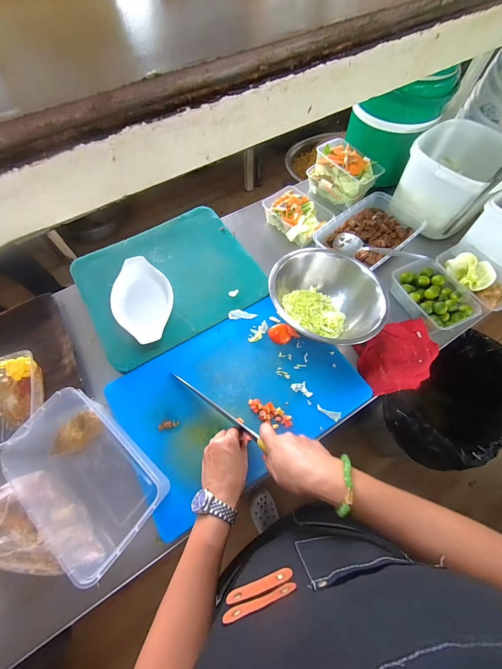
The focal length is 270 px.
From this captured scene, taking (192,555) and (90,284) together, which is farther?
(90,284)

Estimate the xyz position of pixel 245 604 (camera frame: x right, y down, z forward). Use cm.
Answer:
(-0.5, 23.3, 23.7)

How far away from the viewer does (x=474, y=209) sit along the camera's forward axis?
617 millimetres

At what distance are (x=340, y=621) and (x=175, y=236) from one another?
29.15 inches

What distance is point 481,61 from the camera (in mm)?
642

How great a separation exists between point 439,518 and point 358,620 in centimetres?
17.0

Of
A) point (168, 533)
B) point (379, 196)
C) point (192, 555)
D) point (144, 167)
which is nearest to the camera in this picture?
point (144, 167)

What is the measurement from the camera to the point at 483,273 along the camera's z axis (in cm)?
59.5

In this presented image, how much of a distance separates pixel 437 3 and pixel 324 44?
3.06 inches

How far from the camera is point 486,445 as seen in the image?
31.79 inches

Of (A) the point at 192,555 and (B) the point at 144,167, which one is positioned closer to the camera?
(B) the point at 144,167

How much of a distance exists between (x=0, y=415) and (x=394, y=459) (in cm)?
138.7

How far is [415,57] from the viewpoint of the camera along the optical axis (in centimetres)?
15.5

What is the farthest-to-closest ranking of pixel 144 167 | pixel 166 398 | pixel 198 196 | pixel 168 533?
pixel 198 196 → pixel 166 398 → pixel 168 533 → pixel 144 167

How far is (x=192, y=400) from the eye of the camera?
1.732 ft

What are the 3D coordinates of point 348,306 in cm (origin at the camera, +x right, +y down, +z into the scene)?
(20.8, -6.0, 58.3)

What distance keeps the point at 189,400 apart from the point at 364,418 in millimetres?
1037

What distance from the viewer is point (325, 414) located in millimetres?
513

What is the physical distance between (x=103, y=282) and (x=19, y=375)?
0.252 meters

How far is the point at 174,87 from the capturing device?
4.41 inches

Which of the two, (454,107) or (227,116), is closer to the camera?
(227,116)

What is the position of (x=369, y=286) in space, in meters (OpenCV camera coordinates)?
(0.236, -0.095, 0.547)

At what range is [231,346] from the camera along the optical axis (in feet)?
1.911
